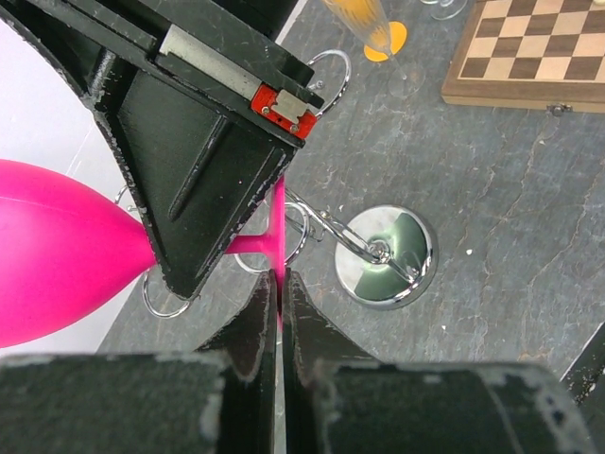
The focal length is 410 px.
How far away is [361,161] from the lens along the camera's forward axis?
2.117 feet

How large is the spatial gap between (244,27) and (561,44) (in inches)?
21.15

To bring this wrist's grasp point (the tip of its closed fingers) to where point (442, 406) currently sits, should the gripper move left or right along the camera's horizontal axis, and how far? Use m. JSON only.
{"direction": "right", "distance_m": 0.018}

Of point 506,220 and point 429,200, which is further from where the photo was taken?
point 429,200

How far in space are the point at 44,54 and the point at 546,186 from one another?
0.517 m

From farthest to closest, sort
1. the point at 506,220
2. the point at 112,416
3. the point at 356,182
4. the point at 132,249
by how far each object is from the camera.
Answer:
the point at 356,182
the point at 506,220
the point at 132,249
the point at 112,416

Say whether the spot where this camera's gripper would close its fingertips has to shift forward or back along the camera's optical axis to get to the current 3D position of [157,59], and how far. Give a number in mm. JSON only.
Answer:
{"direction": "back", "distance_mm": 37}

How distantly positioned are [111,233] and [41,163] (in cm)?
64.1

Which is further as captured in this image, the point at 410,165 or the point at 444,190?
the point at 410,165

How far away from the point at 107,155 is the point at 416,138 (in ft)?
1.772

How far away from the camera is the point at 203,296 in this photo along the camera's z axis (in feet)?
2.479

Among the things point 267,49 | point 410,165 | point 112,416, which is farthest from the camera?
point 410,165

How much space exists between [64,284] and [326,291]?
486 millimetres

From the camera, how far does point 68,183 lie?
15.5cm

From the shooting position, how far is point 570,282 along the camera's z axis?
44.8cm

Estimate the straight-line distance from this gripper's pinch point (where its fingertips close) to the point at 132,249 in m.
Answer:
0.062

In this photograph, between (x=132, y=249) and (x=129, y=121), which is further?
(x=132, y=249)

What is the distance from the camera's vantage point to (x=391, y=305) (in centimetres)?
54.8

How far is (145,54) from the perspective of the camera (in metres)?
0.116

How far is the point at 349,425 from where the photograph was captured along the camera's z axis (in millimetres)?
31

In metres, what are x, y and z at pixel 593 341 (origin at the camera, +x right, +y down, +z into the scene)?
(0.295, 0.117, 0.423)

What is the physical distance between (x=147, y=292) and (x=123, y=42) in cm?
81.2

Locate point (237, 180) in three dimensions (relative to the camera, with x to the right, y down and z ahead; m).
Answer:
(-0.023, -0.017, 0.146)

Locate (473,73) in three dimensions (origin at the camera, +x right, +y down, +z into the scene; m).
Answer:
(0.228, -0.206, 0.555)

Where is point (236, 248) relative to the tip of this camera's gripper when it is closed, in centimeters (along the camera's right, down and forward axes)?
(-1.9, -1.0, 1.5)

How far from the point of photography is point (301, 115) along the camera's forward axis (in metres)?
0.120

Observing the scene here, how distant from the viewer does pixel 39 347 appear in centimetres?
80.5
